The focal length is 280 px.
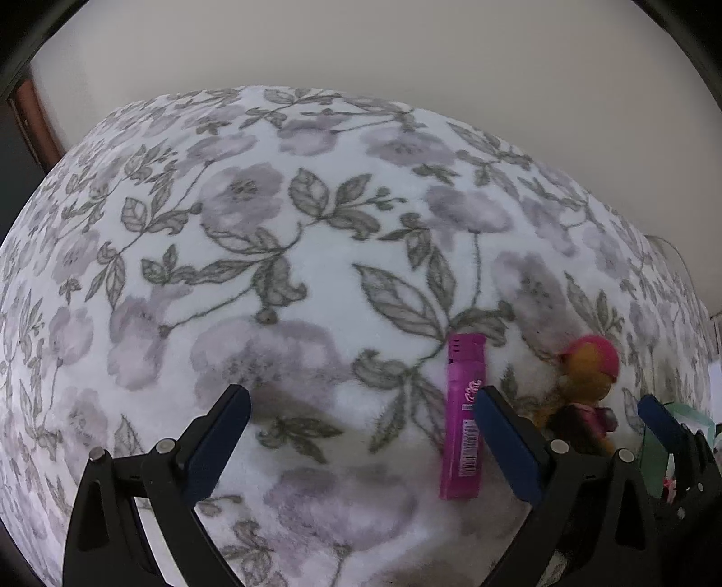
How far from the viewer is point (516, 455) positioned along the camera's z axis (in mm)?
70

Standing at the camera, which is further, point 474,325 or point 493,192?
point 493,192

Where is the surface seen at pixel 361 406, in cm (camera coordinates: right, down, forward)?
(0.1, 4.3, 12.0)

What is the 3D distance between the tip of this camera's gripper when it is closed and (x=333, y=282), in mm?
53

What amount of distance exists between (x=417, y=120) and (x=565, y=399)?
26.4 cm

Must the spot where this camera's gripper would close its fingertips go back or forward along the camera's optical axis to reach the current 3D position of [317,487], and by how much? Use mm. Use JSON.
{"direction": "back", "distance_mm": 27}

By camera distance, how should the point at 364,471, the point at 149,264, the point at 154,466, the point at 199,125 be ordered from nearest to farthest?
the point at 154,466 < the point at 364,471 < the point at 149,264 < the point at 199,125

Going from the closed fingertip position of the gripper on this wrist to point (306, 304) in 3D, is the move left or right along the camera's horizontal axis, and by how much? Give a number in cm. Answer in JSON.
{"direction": "left", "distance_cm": 2.7}

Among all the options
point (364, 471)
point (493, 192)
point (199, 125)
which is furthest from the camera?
point (199, 125)

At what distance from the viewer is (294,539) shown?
91 millimetres

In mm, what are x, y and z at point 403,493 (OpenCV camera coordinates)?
(20, 82, 105)

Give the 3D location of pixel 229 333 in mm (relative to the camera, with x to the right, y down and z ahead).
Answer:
(-65, 12, 128)

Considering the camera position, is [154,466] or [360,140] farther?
[360,140]

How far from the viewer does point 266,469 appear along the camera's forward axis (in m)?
0.104

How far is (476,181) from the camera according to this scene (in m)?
0.189

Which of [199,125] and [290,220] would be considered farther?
[199,125]

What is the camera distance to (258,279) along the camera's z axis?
0.141 m

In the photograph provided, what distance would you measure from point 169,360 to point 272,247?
8.5 centimetres

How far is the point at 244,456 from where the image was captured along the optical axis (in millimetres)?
105

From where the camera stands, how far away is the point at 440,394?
124 millimetres

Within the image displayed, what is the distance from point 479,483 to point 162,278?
20.2cm

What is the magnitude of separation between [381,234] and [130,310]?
0.161 m

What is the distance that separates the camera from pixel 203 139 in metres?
0.194

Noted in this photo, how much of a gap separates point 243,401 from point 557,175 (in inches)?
13.35

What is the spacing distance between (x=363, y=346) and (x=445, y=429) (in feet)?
0.183

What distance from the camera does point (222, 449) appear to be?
8.1 centimetres

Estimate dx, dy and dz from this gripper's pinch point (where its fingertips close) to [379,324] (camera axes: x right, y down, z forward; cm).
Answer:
(1.0, -2.8, 0.6)
